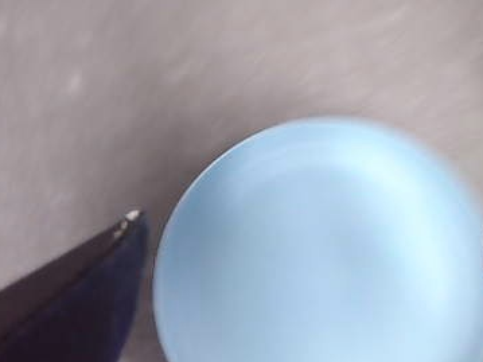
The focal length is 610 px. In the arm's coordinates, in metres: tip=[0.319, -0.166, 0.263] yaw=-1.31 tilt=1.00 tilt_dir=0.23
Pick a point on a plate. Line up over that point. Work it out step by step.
Plate: pixel (324, 295)
Going straight down, the gripper lands: below the image
Gap right in the image ≈ 0.016 m
Gap up in the image ≈ 0.072 m
Image right, in the arm's axes = (cos(yaw), sin(yaw)) = (cos(-1.31), sin(-1.31)) = (0.258, -0.966)
Image up, in the arm's axes = (-sin(yaw), cos(yaw)) = (0.966, 0.258)
Move = gap right × image right + gap up × image up = 0.016 × (0.258, -0.966) + 0.072 × (0.966, 0.258) = (0.074, 0.003) m
Target = tip + move = (0.319, -0.166) + (0.074, 0.003) = (0.393, -0.163) m
Distance to move = √(0.074² + 0.003²) = 0.074 m
Lined up before moving (within 0.02 m)? 0.074 ≥ 0.02, so no
